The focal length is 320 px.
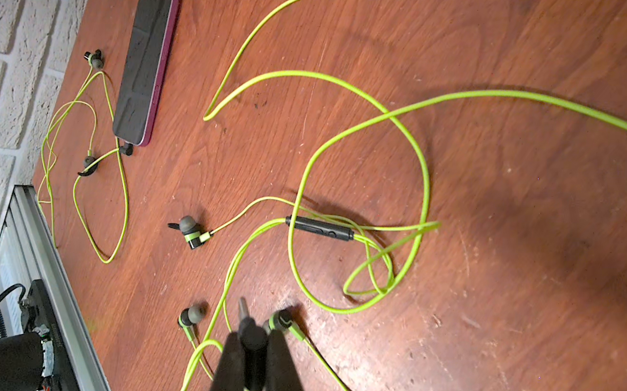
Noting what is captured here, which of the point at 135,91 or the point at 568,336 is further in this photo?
the point at 135,91

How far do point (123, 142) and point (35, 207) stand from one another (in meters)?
0.29

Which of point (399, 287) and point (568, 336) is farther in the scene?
point (399, 287)

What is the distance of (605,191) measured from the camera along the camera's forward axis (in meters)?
0.14

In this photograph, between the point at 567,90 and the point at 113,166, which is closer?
the point at 567,90

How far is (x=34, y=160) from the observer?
0.49 meters

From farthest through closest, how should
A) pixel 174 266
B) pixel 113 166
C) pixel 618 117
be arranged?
pixel 113 166
pixel 174 266
pixel 618 117

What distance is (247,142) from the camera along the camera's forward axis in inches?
8.75

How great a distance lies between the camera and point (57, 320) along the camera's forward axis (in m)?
0.35

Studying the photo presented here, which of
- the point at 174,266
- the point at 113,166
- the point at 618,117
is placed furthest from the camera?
the point at 113,166

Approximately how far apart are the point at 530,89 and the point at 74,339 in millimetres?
436

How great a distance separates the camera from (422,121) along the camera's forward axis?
167mm

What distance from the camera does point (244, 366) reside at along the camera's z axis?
0.259 ft

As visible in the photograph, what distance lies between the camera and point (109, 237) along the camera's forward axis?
31.0 centimetres

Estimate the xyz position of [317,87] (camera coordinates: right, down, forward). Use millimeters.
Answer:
(1, -63, 197)

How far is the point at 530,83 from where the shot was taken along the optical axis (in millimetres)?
148

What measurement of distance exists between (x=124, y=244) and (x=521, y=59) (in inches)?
12.80

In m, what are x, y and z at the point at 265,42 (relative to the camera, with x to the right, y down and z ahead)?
(-0.035, -0.102, 0.220)

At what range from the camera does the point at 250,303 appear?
213mm

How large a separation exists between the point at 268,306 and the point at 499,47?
0.17 metres

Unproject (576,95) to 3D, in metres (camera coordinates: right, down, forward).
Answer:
(0.098, -0.037, 0.141)

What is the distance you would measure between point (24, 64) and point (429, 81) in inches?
22.85

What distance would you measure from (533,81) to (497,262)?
2.80 inches
